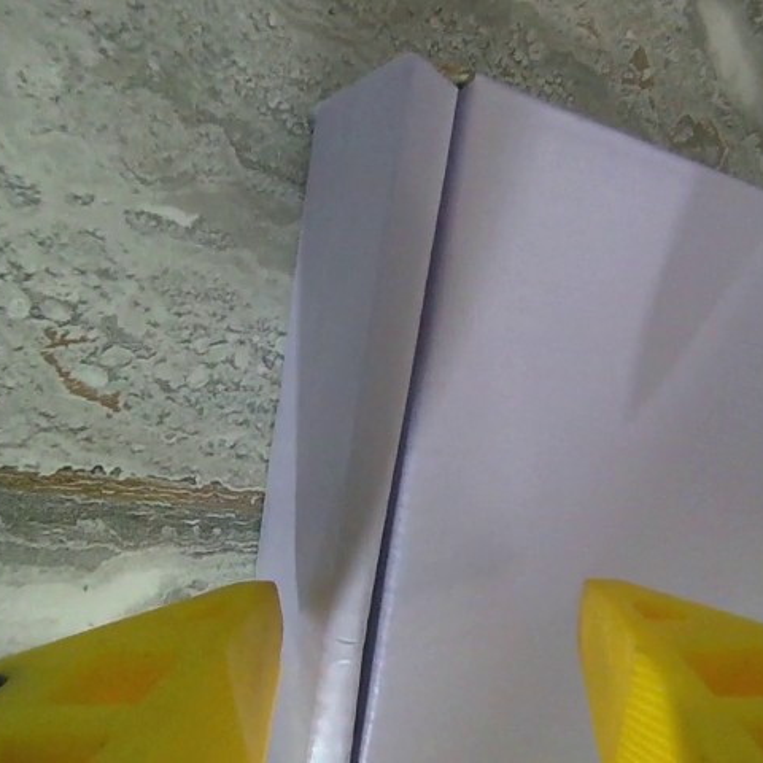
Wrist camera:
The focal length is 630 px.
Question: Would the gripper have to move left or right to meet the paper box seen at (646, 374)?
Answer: right

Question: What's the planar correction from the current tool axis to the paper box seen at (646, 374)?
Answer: 0.039 m right, 0.025 m up

